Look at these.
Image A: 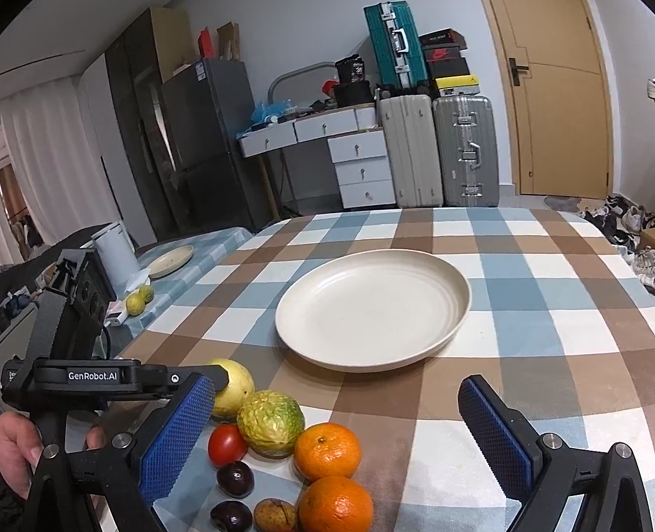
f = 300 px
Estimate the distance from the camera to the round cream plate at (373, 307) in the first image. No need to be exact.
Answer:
about 31 cm
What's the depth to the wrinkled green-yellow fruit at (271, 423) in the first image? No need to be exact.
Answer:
about 16 cm
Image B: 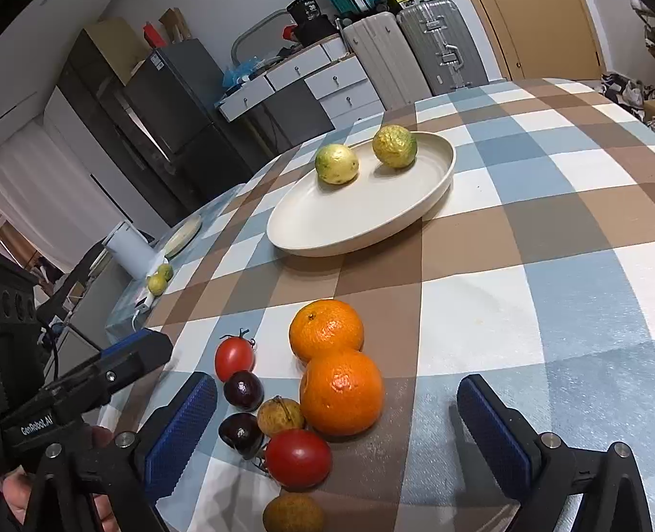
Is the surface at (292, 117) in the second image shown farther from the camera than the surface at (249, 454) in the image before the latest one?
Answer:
yes
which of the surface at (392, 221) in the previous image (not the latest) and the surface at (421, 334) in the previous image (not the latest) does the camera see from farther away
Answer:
the surface at (392, 221) in the previous image (not the latest)
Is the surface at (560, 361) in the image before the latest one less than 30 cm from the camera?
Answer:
yes
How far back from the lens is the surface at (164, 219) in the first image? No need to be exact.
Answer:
about 262 cm
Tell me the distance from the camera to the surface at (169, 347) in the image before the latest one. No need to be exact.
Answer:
about 34 cm
